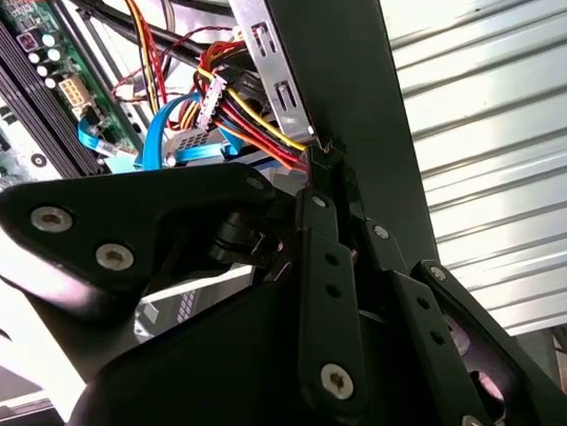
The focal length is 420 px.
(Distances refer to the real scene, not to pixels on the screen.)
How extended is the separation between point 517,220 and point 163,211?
0.403m

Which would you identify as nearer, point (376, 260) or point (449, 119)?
point (376, 260)

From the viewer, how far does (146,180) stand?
3.67 inches

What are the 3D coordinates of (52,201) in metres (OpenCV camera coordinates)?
(-0.042, -0.002, 0.076)

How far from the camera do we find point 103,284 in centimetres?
6.8

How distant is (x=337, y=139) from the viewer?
16.2cm

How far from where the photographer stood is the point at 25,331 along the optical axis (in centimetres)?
7.2

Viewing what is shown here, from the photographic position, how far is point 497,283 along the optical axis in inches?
17.49

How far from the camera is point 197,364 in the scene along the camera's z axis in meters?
0.064

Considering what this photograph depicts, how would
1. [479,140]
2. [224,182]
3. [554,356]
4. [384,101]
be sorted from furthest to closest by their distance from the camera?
[554,356] → [479,140] → [384,101] → [224,182]

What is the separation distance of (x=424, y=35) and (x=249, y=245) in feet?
0.869

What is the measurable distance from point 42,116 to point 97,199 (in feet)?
0.949

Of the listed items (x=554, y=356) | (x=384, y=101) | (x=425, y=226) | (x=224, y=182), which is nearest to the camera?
(x=224, y=182)

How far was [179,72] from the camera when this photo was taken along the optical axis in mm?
312

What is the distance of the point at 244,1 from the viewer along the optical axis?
0.141 m

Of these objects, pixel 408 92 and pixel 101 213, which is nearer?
pixel 101 213

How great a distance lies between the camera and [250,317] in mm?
77

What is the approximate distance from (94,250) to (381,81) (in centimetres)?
11.8

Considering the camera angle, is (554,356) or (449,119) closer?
(449,119)

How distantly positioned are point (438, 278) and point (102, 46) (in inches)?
11.49

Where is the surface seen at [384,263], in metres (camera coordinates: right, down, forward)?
(0.027, 0.013, 0.109)

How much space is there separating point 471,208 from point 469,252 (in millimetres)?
54

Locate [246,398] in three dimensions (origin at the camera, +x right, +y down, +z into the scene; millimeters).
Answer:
(-6, 28, 63)
